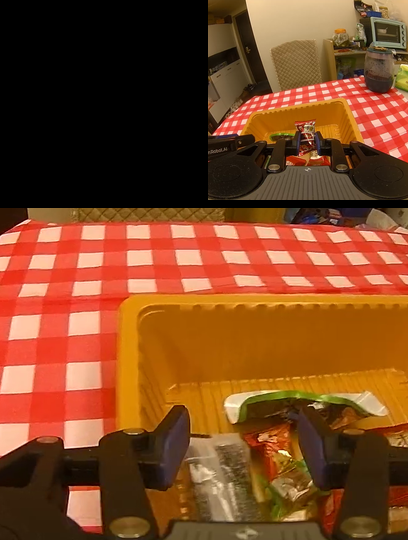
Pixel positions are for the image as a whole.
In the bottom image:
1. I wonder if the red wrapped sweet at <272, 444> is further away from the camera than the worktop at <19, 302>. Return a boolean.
False
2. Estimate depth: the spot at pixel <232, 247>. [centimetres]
Depth: 46.0 cm.
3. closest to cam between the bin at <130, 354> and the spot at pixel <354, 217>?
The bin at <130, 354> is the nearer one.
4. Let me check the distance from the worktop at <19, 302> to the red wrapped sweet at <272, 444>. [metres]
Somewhere around 0.270 m.
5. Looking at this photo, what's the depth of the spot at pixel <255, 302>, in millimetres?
Maybe 286 mm.
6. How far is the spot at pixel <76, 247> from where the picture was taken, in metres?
It's roughly 0.428 m from the lens.
